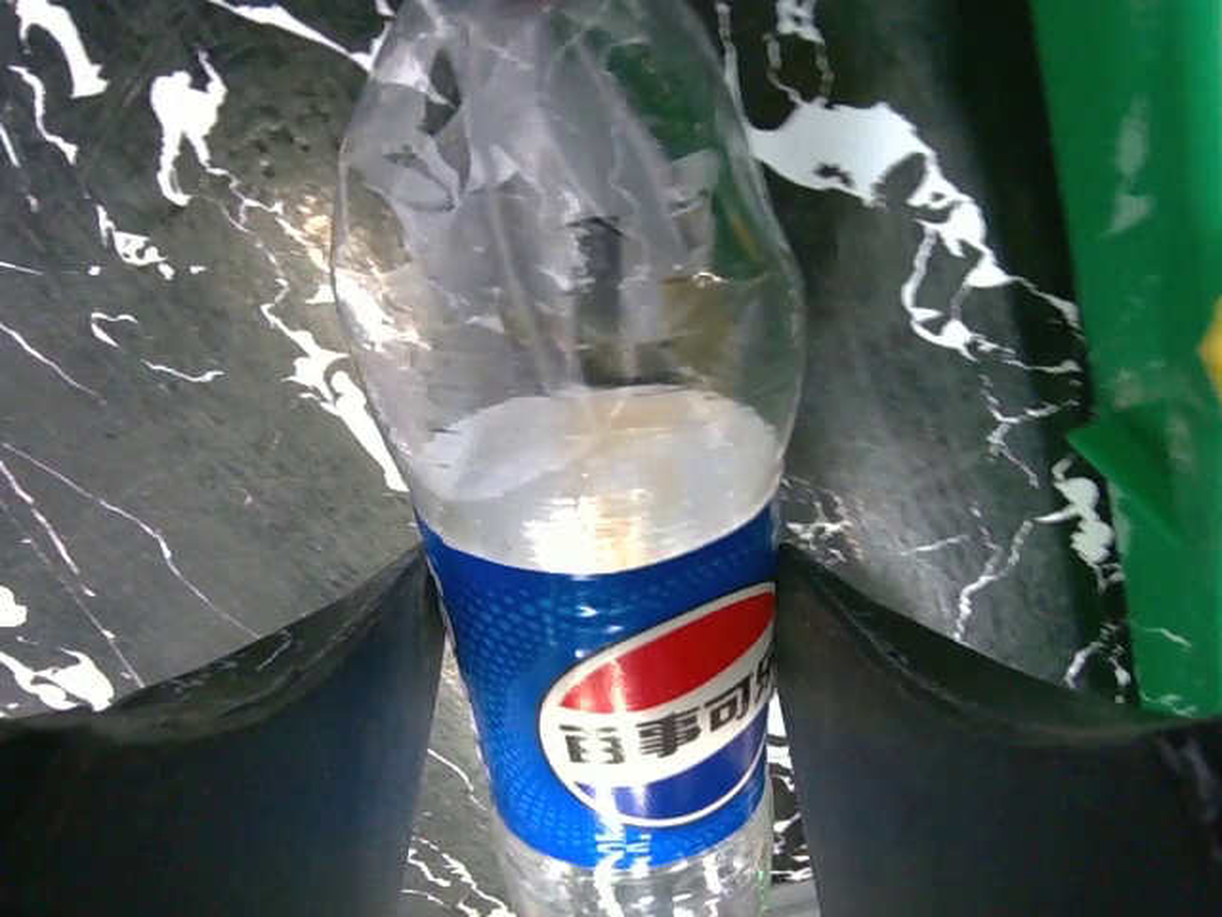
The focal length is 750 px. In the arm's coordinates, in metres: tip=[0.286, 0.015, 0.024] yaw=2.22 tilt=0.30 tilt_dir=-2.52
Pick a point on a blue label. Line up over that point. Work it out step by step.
Blue label: at (621, 686)
Going straight down, the gripper lands at: (609, 564)
Gap right in the image ≈ 0.002 m
Gap up in the image ≈ 0.006 m (measured in the arm's xy plane; from this camera angle, the point appears below the landing spot)
Image right, in the arm's axes = (cos(yaw), sin(yaw)) = (cos(2.22), sin(2.22)) = (-0.605, 0.797)
Image up, in the arm's axes = (-sin(yaw), cos(yaw)) = (-0.797, -0.605)
Move = gap right × image right + gap up × image up = 0.002 × (-0.605, 0.797) + 0.006 × (-0.797, -0.605) = (-0.006, -0.002) m
Target = tip + move = (0.286, 0.015) + (-0.006, -0.002) = (0.280, 0.013) m
Length of the move = √((-0.006)² + (-0.002)²) = 0.006 m
Already lined up (within 0.02 m)? 0.006 < 0.02, so yes
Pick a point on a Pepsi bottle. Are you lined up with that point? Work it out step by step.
Pepsi bottle: at (566, 277)
Going straight down, the gripper lands at: (609, 564)
Gap right in the image ≈ -0.005 m
Gap up in the image ≈ 0.065 m
Image right, in the arm's axes = (cos(yaw), sin(yaw)) = (cos(2.22), sin(2.22)) = (-0.605, 0.797)
Image up, in the arm's axes = (-sin(yaw), cos(yaw)) = (-0.797, -0.605)
Move = gap right × image right + gap up × image up = -0.005 × (-0.605, 0.797) + 0.065 × (-0.797, -0.605) = (-0.049, -0.043) m
Target = tip + move = (0.286, 0.015) + (-0.049, -0.043) = (0.237, -0.028) m
Length of the move = √((-0.049)² + (-0.043)²) = 0.065 m
Lined up (within 0.02 m)? 0.065 ≥ 0.02, so no
